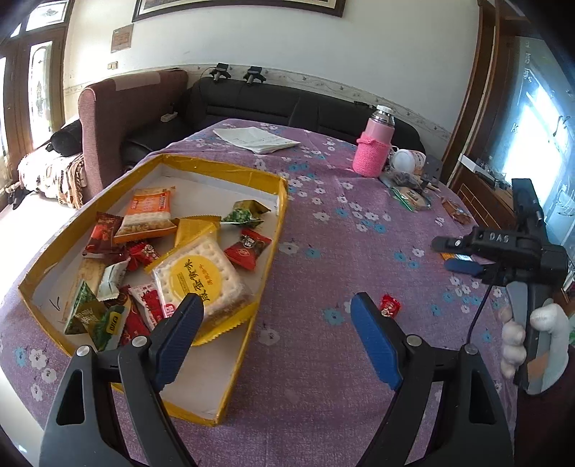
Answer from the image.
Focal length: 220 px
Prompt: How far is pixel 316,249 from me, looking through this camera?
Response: 10.9 inches

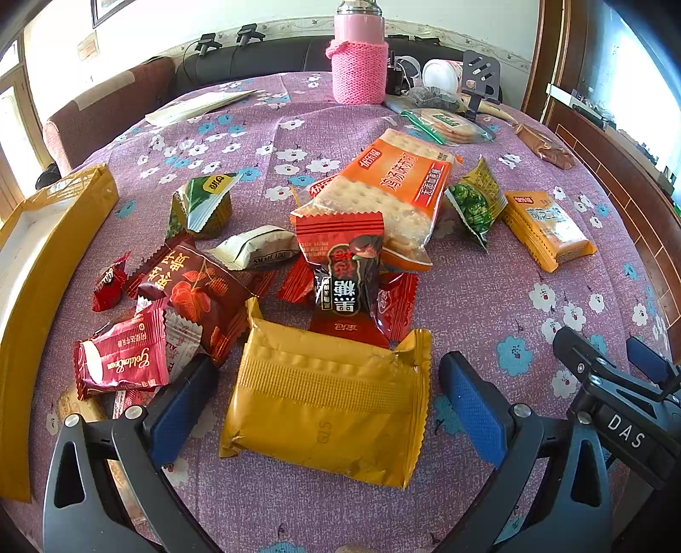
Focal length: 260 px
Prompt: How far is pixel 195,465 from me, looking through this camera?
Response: 3.1 inches

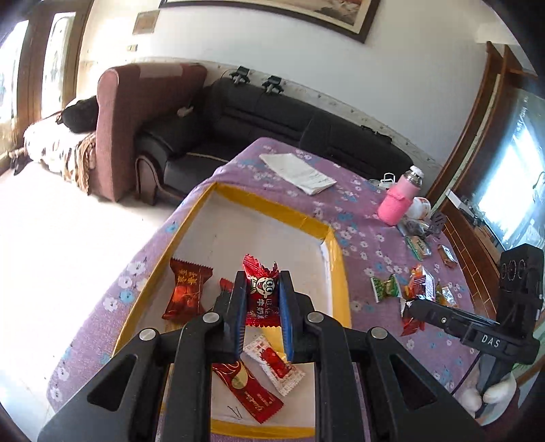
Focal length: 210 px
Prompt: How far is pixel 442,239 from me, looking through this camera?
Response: 23.0 inches

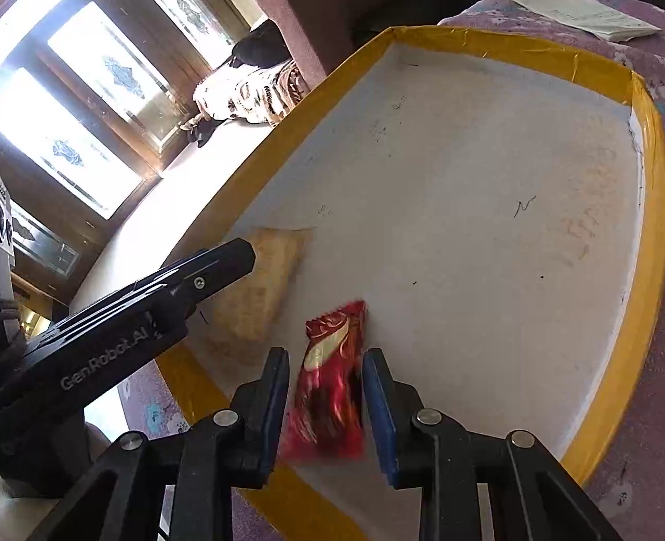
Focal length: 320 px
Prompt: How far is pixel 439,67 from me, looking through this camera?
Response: 8.5 inches

